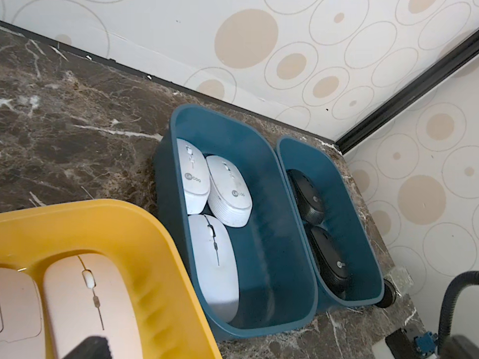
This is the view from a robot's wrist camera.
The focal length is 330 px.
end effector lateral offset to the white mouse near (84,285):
141 millimetres to the left
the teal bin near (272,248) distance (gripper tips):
328 millimetres
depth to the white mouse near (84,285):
248 millimetres
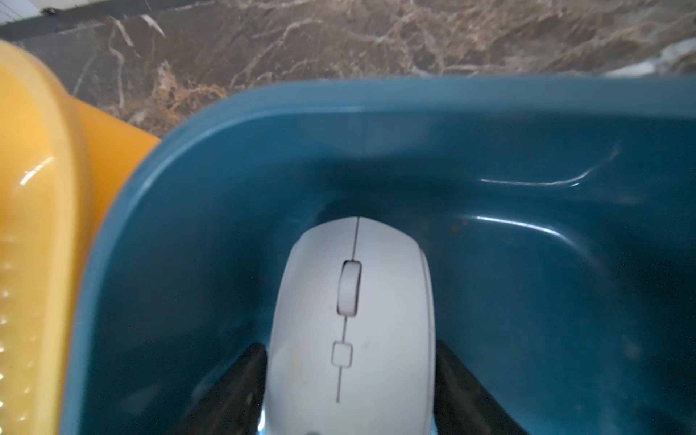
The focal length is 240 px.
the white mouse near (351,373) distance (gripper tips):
24 millimetres
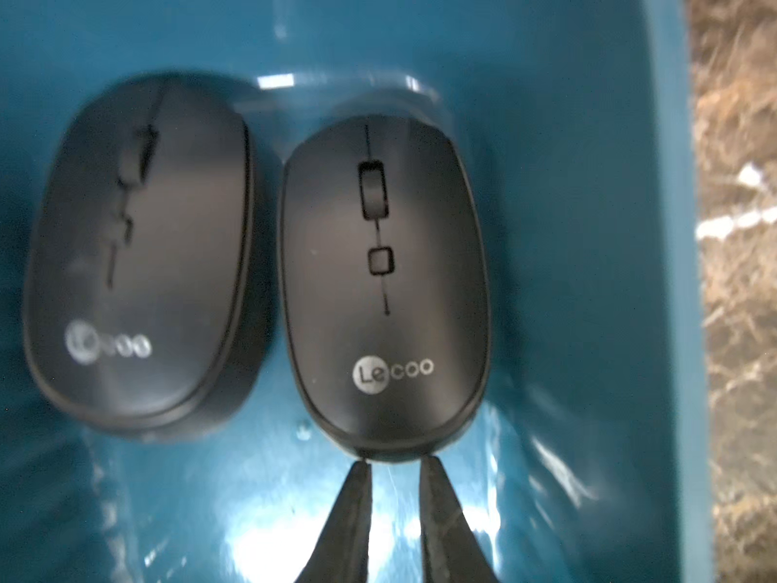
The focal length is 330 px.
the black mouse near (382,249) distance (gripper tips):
61 millimetres
